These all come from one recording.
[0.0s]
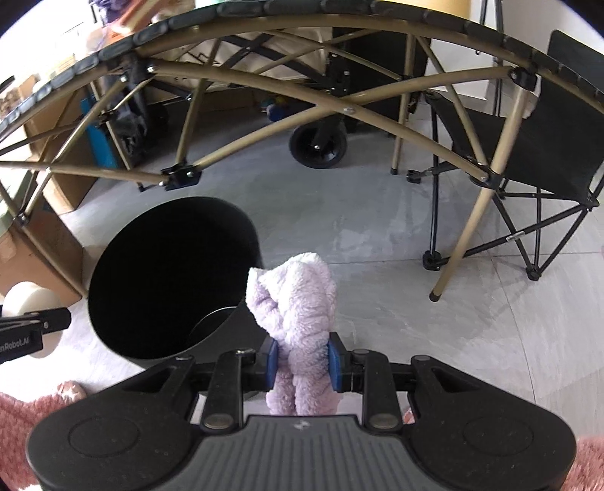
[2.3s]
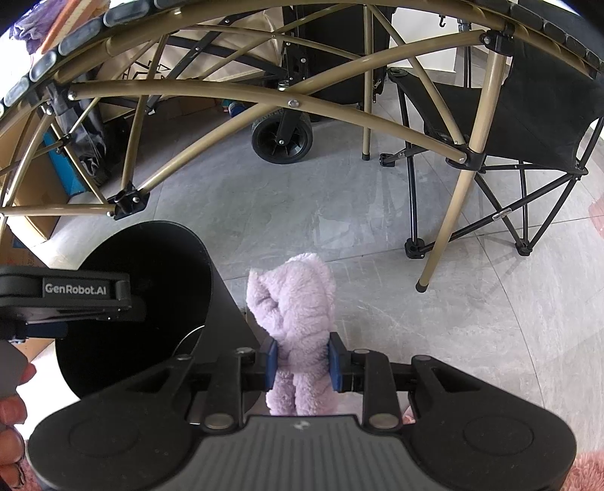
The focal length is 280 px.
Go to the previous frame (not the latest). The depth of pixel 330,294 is 0.134 m.
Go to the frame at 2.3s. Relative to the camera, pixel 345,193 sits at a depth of 0.677 m.
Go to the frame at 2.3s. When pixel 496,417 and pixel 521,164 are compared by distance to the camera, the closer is pixel 496,417.
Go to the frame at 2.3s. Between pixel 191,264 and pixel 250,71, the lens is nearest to pixel 191,264.
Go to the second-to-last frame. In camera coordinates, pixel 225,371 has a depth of 0.079 m.
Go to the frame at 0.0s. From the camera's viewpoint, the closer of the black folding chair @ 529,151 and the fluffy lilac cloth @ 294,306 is the fluffy lilac cloth.
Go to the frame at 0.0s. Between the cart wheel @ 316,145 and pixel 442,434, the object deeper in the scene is the cart wheel @ 316,145.
